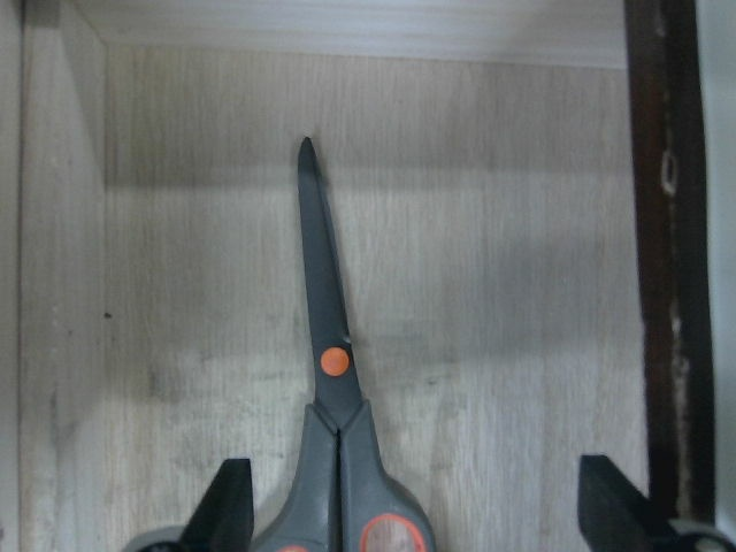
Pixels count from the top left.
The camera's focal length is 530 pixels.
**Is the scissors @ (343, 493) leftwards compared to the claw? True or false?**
True.

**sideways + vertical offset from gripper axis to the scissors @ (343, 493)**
You'd move 0.022 m left and 0.021 m down.

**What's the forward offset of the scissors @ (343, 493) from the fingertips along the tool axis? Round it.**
About 1 inch, forward only.

